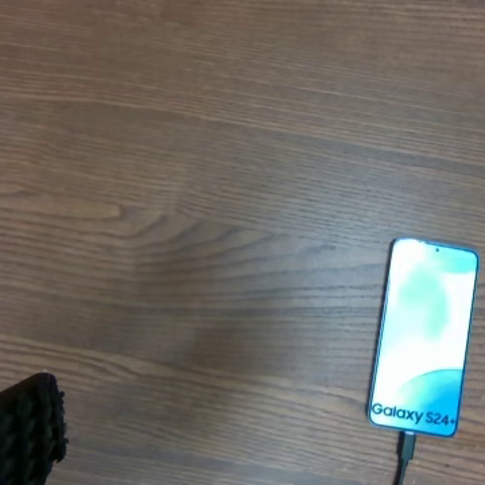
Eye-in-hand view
To fit around the phone, the fingers should spread 0.073 metres.
The object referred to as the phone is roughly 0.157 metres long.
